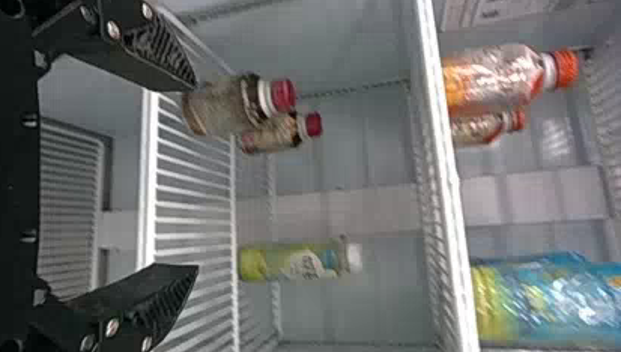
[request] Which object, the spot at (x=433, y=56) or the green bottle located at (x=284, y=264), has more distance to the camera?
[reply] the green bottle located at (x=284, y=264)
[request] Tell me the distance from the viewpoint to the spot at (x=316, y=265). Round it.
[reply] around 17 inches
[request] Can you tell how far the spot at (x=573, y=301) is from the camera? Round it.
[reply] around 10 inches
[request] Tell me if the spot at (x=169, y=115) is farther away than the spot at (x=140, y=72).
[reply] yes
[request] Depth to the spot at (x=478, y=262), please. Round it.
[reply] around 16 inches
